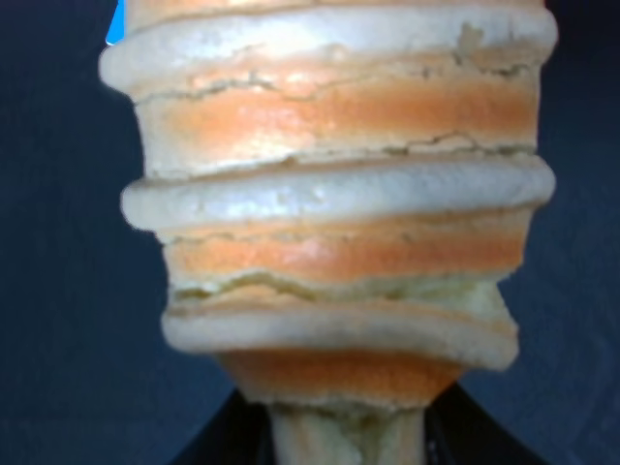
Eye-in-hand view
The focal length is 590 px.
What's the distance from my viewpoint to the surface at (617, 194)?
Answer:
The distance between the lens and the surface at (617, 194) is 24.5 cm.
How much farther into the scene does the surface at (75, 450) lie than the surface at (616, 328)?
Answer:
The surface at (75, 450) is more remote from the camera than the surface at (616, 328) by 7.0 cm.
What depth would a depth sensor at the camera report for the surface at (333, 428)?
Answer:
The surface at (333, 428) is at a depth of 7.7 cm.
Distance from the surface at (614, 285) to the surface at (60, 446)?
Answer:
The segment joining the surface at (60, 446) and the surface at (614, 285) has a length of 28.6 cm.
Is it the case that the surface at (60, 446) lies farther from the camera than the surface at (614, 285)?
Answer:
Yes
